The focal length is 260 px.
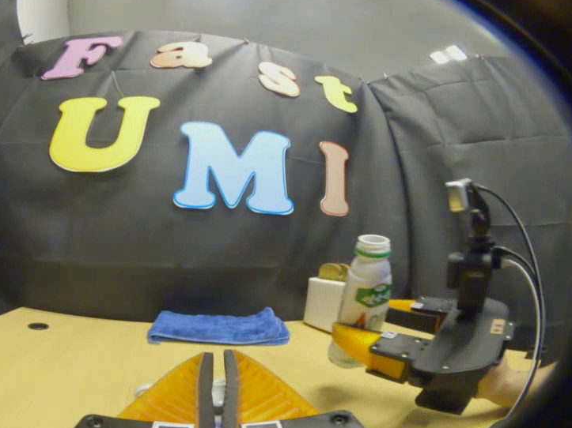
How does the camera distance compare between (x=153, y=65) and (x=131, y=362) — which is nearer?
(x=131, y=362)

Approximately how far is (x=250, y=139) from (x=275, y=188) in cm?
21.3

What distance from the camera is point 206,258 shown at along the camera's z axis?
2.279ft

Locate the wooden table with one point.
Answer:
(22, 379)

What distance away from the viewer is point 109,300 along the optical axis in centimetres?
55.7

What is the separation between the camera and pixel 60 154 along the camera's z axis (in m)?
0.534

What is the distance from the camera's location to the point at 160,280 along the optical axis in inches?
24.73

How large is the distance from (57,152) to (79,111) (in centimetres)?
18.9

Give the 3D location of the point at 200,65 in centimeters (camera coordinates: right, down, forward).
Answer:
(-28.3, -70.2, 82.4)

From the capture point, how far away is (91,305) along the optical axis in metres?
0.530

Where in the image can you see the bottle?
[369,280]

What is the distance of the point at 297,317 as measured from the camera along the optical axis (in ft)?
2.653

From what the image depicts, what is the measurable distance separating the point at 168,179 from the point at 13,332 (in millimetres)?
671

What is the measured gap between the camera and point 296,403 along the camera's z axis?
2.88 inches

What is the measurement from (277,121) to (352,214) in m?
0.491

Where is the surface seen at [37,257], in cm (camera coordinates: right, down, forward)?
(-71.1, 12.5, 45.7)

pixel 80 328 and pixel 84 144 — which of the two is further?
pixel 84 144

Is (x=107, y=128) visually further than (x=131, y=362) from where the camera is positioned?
Yes

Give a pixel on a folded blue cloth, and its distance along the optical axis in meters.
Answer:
(218, 327), 0.577 meters

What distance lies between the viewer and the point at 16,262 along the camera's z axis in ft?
1.362
